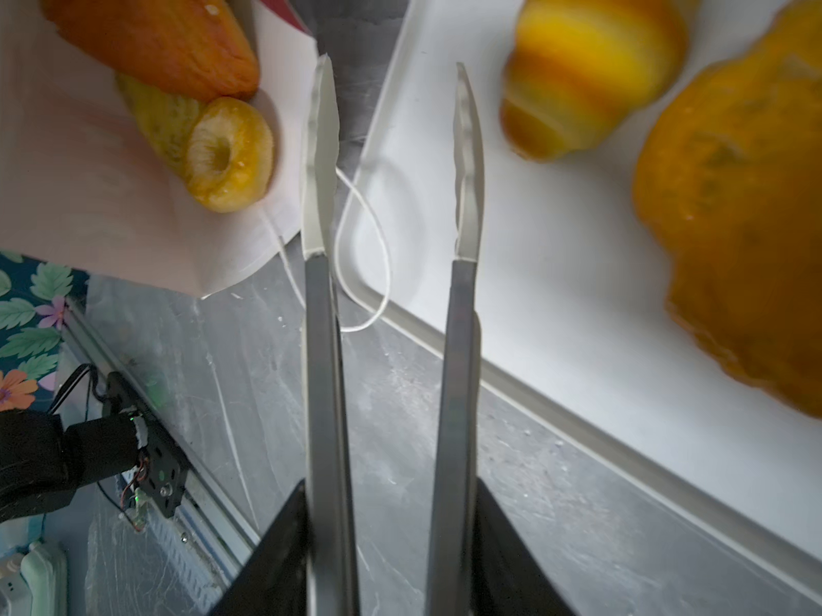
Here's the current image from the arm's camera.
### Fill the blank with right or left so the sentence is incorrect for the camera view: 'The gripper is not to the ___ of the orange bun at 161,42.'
right

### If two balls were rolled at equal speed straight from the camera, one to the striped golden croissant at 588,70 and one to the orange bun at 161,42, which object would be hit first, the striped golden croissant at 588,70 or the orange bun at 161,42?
the striped golden croissant

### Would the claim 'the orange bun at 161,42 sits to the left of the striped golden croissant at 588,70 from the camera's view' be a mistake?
no

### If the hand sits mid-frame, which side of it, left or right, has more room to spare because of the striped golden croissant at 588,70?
left

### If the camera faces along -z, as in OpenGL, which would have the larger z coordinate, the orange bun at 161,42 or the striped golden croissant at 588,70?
the striped golden croissant

